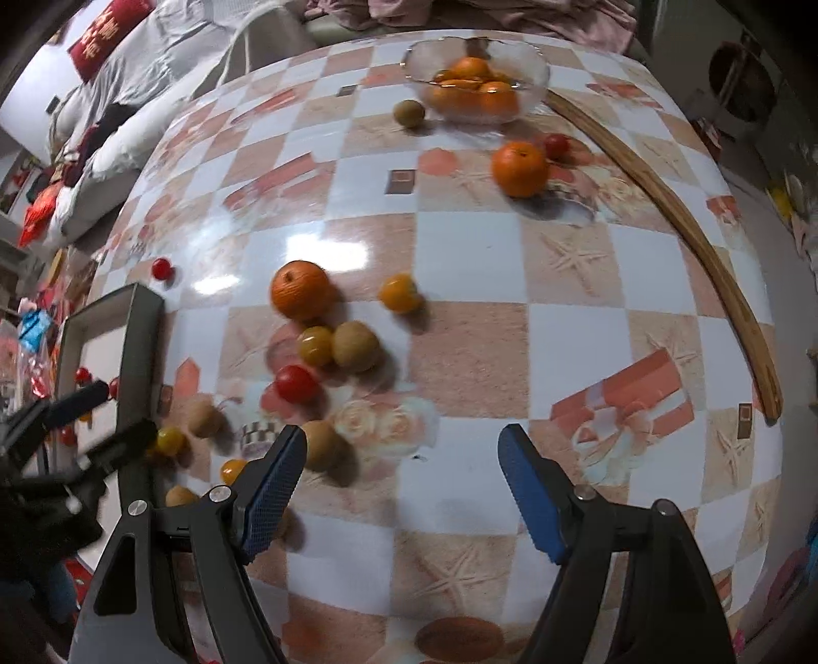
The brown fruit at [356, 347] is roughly 0.024 m across.
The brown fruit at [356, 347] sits 0.153 m from the camera.
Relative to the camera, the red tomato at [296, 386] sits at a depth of 0.159 m.
